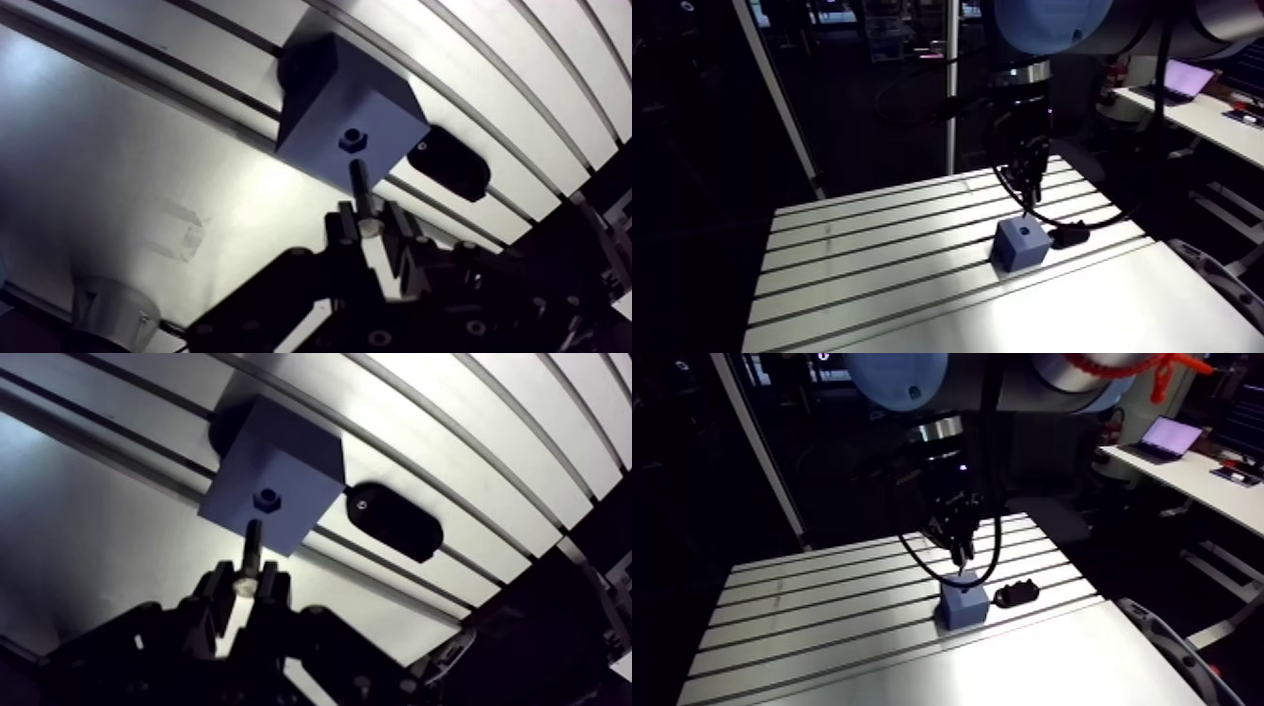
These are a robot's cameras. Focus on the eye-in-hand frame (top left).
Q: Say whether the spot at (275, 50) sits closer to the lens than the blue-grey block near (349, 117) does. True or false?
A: False
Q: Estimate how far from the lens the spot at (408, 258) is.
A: 13.4 centimetres
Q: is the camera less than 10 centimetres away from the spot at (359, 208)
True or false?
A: False
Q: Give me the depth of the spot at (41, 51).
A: 23.6 centimetres
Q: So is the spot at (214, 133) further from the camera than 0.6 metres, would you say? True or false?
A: False
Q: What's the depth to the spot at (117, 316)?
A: 42.8 centimetres
